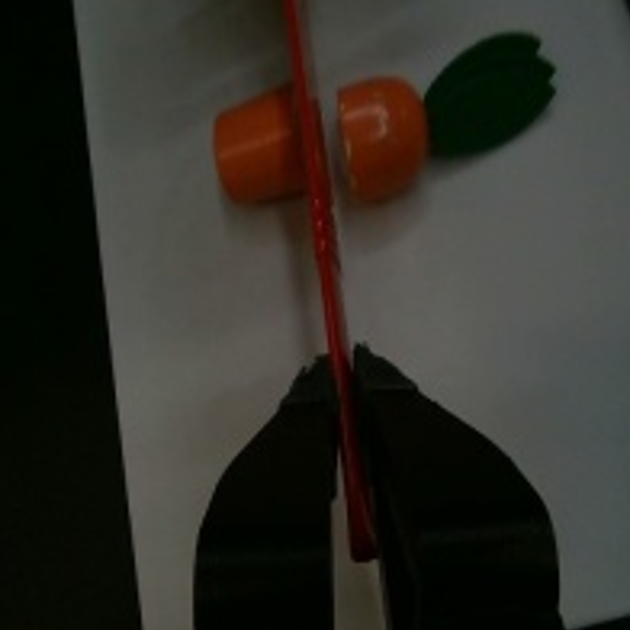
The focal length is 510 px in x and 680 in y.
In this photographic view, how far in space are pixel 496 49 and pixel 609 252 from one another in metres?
0.083

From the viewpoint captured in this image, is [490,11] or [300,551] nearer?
[300,551]

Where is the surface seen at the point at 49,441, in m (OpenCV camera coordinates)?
(-0.133, 0.048, 0.252)

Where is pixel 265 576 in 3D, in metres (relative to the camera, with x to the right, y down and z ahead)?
(-0.007, 0.028, 0.071)

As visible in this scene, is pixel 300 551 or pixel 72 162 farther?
pixel 72 162

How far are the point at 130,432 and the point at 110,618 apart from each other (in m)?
0.063

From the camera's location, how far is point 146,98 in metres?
0.283

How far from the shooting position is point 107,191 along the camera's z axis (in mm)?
274

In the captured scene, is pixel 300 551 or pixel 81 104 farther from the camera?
pixel 81 104

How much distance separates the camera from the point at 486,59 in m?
0.226

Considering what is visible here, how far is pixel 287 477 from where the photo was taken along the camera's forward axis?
8.6 centimetres

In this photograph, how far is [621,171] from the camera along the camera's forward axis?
210 mm

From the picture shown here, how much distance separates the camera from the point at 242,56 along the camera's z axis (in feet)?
0.878

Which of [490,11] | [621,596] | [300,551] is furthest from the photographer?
[490,11]

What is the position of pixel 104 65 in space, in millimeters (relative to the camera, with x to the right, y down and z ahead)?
(-123, -109, 297)

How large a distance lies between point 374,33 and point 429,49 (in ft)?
0.095

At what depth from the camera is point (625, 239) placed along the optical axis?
204 mm

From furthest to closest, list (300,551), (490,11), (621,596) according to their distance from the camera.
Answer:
(490,11), (621,596), (300,551)

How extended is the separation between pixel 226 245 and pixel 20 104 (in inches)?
6.53

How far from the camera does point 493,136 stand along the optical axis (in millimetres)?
223

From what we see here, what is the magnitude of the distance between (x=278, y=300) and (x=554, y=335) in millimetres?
119

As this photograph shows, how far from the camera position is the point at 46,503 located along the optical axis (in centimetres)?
24.5

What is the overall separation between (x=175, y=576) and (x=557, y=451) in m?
0.165
